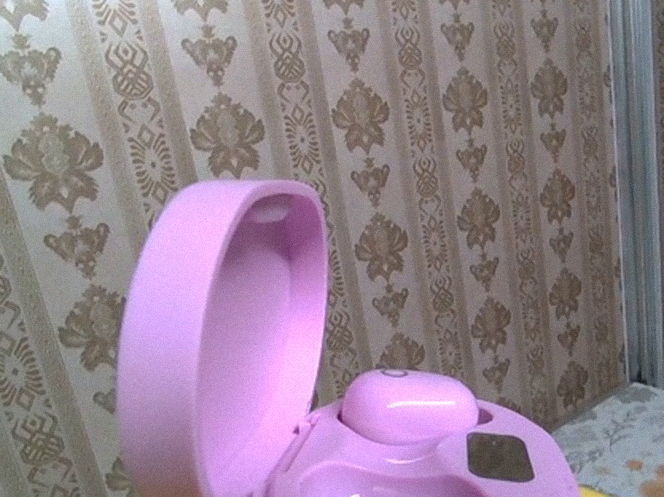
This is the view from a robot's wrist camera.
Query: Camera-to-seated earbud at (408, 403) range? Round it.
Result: 4 in
